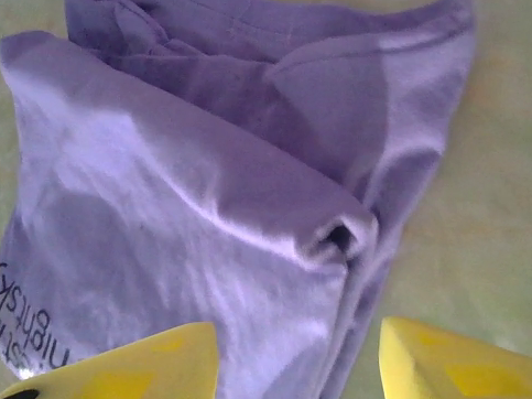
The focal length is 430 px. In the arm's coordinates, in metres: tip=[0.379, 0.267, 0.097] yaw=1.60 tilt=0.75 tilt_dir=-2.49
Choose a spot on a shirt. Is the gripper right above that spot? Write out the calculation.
Shirt: at (210, 160)
Going straight down, the gripper lands at: (397, 294)
Offset right in the image ~ -0.043 m
Offset up in the image ~ 0.047 m
Image right, in the arm's axes = (cos(yaw), sin(yaw)) = (cos(1.60), sin(1.60)) = (-0.029, 1.000)
Image up, in the arm's axes = (-sin(yaw), cos(yaw)) = (-1.000, -0.029)
Move = offset right * image right + offset up * image up = -0.043 * (-0.029, 1.000) + 0.047 * (-1.000, -0.029) = (-0.046, -0.044) m
New position = tip + move = (0.379, 0.267) + (-0.046, -0.044) = (0.333, 0.223) m
Length of the move = sqrt((-0.046)**2 + (-0.044)**2) = 0.064 m
Lined up (within 0.02 m)? 0.064 >= 0.02, so no
